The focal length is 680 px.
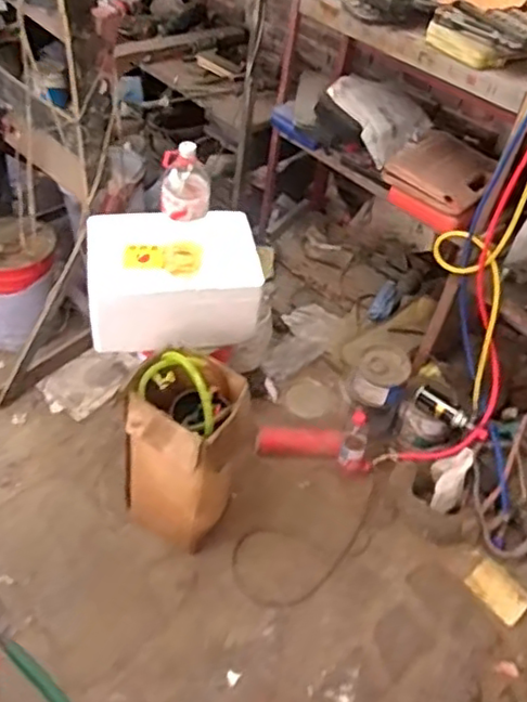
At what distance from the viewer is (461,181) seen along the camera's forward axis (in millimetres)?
1765

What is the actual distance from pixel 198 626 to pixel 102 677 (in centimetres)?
22.5

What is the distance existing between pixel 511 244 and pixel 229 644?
1.15 metres

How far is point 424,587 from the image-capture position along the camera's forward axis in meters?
1.71

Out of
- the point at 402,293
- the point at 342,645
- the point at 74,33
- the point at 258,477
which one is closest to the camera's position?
the point at 74,33

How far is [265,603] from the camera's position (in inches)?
65.23

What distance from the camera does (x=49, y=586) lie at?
5.399 ft

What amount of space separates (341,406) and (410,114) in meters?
0.86

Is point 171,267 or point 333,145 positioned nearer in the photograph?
point 171,267

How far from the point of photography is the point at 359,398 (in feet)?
5.93

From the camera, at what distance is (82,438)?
1.93 metres

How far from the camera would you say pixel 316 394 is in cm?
213.4

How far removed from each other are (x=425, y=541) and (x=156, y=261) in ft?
3.09

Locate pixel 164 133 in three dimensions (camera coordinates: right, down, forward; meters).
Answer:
(-0.413, -0.905, 2.745)

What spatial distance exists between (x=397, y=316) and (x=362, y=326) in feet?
0.37

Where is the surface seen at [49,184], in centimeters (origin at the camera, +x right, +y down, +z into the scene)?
(-74.8, -58.3, 232.3)

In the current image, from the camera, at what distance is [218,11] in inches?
101.56

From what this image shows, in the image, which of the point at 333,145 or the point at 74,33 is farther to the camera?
the point at 333,145

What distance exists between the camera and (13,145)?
2098mm

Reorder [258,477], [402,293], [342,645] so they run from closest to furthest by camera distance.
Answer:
[342,645], [258,477], [402,293]

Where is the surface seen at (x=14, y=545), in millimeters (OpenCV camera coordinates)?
(-600, 460, 1710)

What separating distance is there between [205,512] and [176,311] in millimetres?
473
